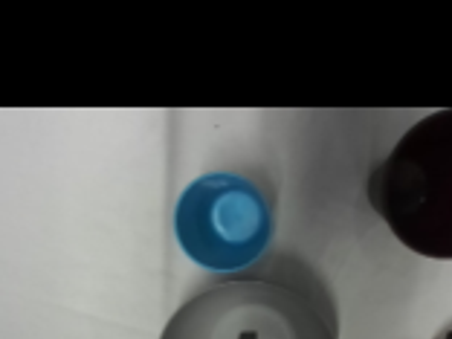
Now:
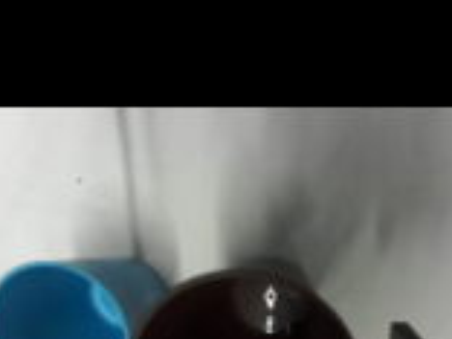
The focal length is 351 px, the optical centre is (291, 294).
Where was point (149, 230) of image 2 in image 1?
[262, 168]
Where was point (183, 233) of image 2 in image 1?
[287, 173]
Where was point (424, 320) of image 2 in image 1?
hidden
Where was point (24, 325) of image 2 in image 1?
[187, 221]
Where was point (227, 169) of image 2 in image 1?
[327, 129]
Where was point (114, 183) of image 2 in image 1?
[242, 131]
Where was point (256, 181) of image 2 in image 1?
[346, 140]
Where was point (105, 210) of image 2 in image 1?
[232, 150]
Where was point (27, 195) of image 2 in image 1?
[174, 133]
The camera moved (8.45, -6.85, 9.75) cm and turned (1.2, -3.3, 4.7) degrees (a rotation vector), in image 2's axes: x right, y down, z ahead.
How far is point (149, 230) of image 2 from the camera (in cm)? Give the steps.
Same point in image 1: (262, 168)
Lens distortion: small
With the camera's turn undone = (262, 168) rotated by (-1.2, 3.3, -4.7) degrees = (273, 179)
Shift in x = 273 - 149 = 124 px
Pixels from centre = 273 - 291 = -18 px
Depth = (focal length × move right - pixels from centre × move ahead) / shift = (351 × 8.45 - (-18) × 9.75) / 124 = (2965.95 - (-175.5)) / 124 = 3141.45 / 124 = 25.3 cm
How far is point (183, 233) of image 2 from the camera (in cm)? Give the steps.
Same point in image 1: (287, 173)
Lens distortion: small
With the camera's turn undone = (287, 173) rotated by (-1.2, 3.3, -4.7) degrees = (298, 181)
Shift in x = 298 - 183 = 115 px
Pixels from centre = 298 - 291 = 7 px
Depth = (focal length × move right - pixels from centre × move ahead) / shift = (351 × 8.45 - 7 × 9.75) / 115 = (2965.95 - 68.25) / 115 = 2897.7 / 115 = 25.2 cm
